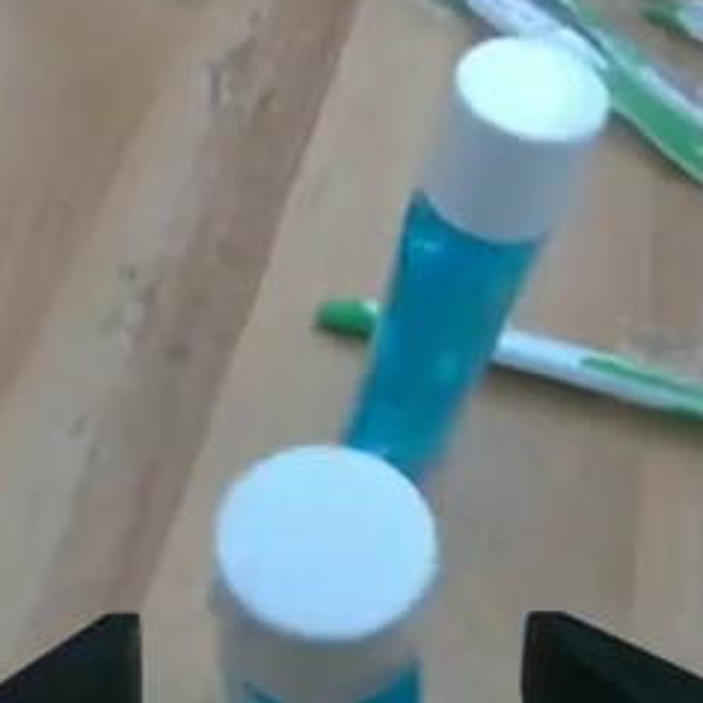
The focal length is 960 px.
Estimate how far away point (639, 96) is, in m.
0.27
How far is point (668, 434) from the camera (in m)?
0.21
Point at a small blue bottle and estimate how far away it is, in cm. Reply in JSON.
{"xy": [526, 111], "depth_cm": 13.3}
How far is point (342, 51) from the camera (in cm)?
28.1
